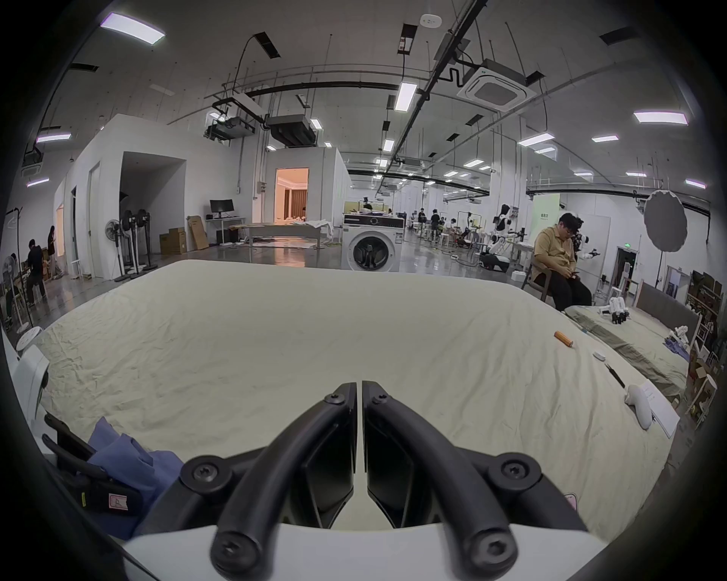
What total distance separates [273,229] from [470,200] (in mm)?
7778

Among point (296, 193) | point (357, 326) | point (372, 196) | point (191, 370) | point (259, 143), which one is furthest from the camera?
point (372, 196)

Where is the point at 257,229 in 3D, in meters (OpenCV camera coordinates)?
(-1.046, -0.612, 1.894)

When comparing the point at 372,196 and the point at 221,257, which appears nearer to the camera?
the point at 221,257

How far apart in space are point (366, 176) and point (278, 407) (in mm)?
8183

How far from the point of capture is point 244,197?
17.818 feet

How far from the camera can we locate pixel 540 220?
3.903 meters

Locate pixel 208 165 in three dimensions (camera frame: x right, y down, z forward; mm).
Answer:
(-4114, -3326, 4076)

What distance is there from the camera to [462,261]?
16.432ft

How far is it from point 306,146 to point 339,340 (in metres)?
7.243

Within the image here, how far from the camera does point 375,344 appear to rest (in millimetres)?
449

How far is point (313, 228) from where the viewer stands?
1.841 metres

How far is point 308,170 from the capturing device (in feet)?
19.439

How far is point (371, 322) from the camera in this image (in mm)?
536

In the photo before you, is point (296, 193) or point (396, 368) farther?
point (296, 193)

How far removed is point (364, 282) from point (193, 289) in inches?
25.66

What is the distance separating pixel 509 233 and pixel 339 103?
22.933 ft

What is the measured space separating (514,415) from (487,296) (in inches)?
24.46

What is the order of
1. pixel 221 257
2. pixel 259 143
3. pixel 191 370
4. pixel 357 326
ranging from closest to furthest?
pixel 191 370 < pixel 357 326 < pixel 221 257 < pixel 259 143

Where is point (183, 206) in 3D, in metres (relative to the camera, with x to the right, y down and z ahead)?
(-4.282, -2.011, 3.663)

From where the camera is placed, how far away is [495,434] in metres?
0.230

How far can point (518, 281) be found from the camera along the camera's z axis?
351.3 centimetres

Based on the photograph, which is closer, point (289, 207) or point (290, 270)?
point (290, 270)
